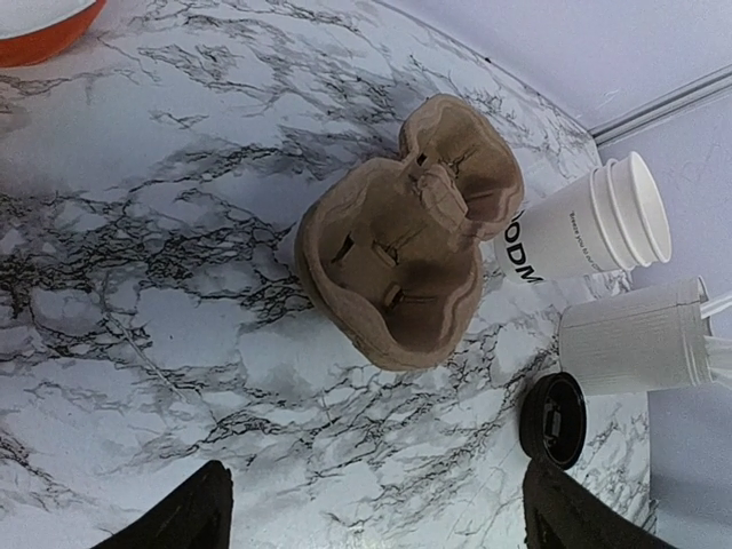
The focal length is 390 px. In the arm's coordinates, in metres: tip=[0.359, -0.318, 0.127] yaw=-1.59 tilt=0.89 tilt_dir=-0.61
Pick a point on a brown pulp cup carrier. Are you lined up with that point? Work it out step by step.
Brown pulp cup carrier: at (390, 262)
Going straight down, the gripper lands at: (249, 433)
Error right in the picture ≈ 0.082 m
Error up in the picture ≈ 0.104 m
Picture right, in the arm's axes = (cos(yaw), sin(yaw)) = (cos(-1.59), sin(-1.59)) = (-0.019, -1.000)
Picture up, in the arm's axes = (-sin(yaw), cos(yaw)) = (1.000, -0.019)
Move = error right × picture right + error up × picture up = 0.082 × (-0.019, -1.000) + 0.104 × (1.000, -0.019) = (0.102, -0.084) m
New position = tip + move = (0.359, -0.318) + (0.102, -0.084) = (0.461, -0.402) m
Distance to move = √(0.102² + (-0.084)²) = 0.132 m
Lined up (within 0.02 m)? 0.132 ≥ 0.02, so no
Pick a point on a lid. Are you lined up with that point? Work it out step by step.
Lid: at (557, 399)
Going straight down, the gripper lands at: (249, 433)
Error right in the picture ≈ 0.279 m
Error up in the picture ≈ 0.004 m
Picture right, in the arm's axes = (cos(yaw), sin(yaw)) = (cos(-1.59), sin(-1.59)) = (-0.019, -1.000)
Picture up, in the arm's axes = (-sin(yaw), cos(yaw)) = (1.000, -0.019)
Move = error right × picture right + error up × picture up = 0.279 × (-0.019, -1.000) + 0.004 × (1.000, -0.019) = (-0.001, -0.279) m
New position = tip + move = (0.359, -0.318) + (-0.001, -0.279) = (0.358, -0.597) m
Distance to move = √((-0.001)² + (-0.279)²) = 0.279 m
Lined up (within 0.02 m)? 0.279 ≥ 0.02, so no
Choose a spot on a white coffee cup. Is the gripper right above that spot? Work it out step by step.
White coffee cup: at (603, 223)
Going straight down, the gripper lands at: (249, 433)
Error right in the picture ≈ 0.202 m
Error up in the picture ≈ 0.129 m
Picture right, in the arm's axes = (cos(yaw), sin(yaw)) = (cos(-1.59), sin(-1.59)) = (-0.019, -1.000)
Picture up, in the arm's axes = (-sin(yaw), cos(yaw)) = (1.000, -0.019)
Move = error right × picture right + error up × picture up = 0.202 × (-0.019, -1.000) + 0.129 × (1.000, -0.019) = (0.125, -0.204) m
New position = tip + move = (0.359, -0.318) + (0.125, -0.204) = (0.484, -0.522) m
Distance to move = √(0.125² + (-0.204)²) = 0.239 m
Lined up (within 0.02 m)? 0.239 ≥ 0.02, so no
